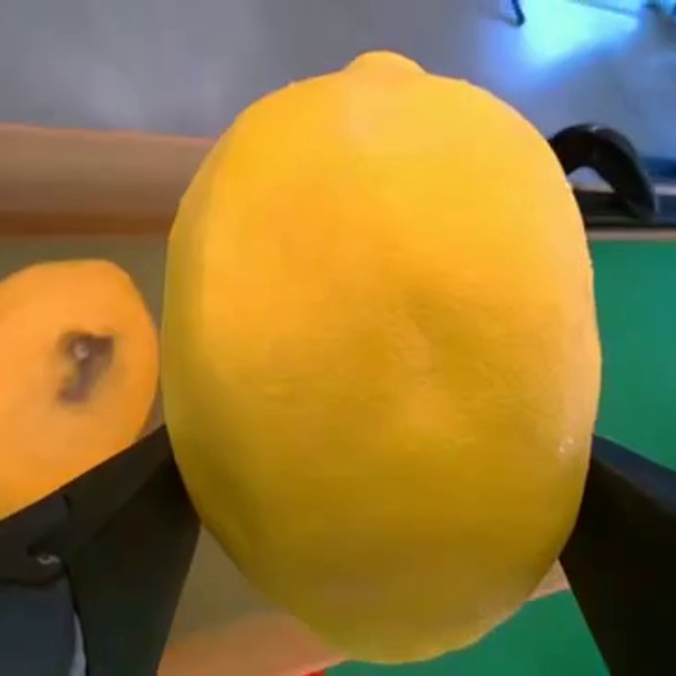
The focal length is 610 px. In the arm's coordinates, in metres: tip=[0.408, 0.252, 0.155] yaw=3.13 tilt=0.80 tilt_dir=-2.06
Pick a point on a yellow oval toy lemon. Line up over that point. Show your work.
Yellow oval toy lemon: at (380, 338)
Where the gripper would land: (356, 449)
Gap right in the image ≈ -0.018 m (as if seen from straight overhead; perspective puts the point's pixel right of the landing spot)
Gap up in the image ≈ 0.006 m
Image right, in the arm's axes = (cos(yaw), sin(yaw)) = (cos(3.13), sin(3.13)) = (-1.000, 0.012)
Image up, in the arm's axes = (-sin(yaw), cos(yaw)) = (-0.012, -1.000)
Move = gap right · image right + gap up · image up = -0.018 · (-1.000, 0.012) + 0.006 · (-0.012, -1.000) = (0.018, -0.006) m
Target = tip + move = (0.408, 0.252) + (0.018, -0.006) = (0.426, 0.246) m
Length of the move = √(0.018² + (-0.006)²) = 0.019 m
Already lined up (within 0.02 m)? 0.019 < 0.02, so yes
